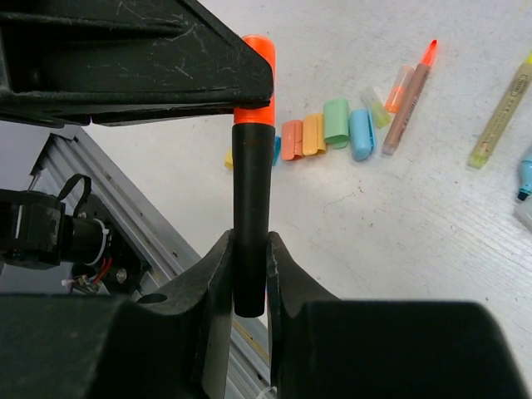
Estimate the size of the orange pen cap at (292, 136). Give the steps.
True span ≈ 4.1 cm
Edge pixels: (292, 120), (292, 160)
Apparent span = 160 - 120 = 40 px
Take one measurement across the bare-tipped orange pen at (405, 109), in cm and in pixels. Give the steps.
True span ≈ 10.7 cm
Edge pixels: (387, 154), (435, 39)
Apparent span = √((435 - 387)² + (154 - 39)²) = 125 px
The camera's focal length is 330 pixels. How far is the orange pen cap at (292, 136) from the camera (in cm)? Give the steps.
Distance = focal length · true span / apparent span = 330 · 4.1 / 40 = 33.8 cm
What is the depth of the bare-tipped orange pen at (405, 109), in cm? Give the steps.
Distance = focal length · true span / apparent span = 330 · 10.7 / 125 = 28.2 cm
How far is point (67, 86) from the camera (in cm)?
9.6
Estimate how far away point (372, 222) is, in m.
0.277
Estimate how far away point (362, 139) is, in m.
0.277
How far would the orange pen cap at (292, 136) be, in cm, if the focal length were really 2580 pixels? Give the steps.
Distance = focal length · true span / apparent span = 2580 · 4.1 / 40 = 264.4 cm
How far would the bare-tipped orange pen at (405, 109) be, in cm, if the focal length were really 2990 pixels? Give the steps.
Distance = focal length · true span / apparent span = 2990 · 10.7 / 125 = 255.9 cm
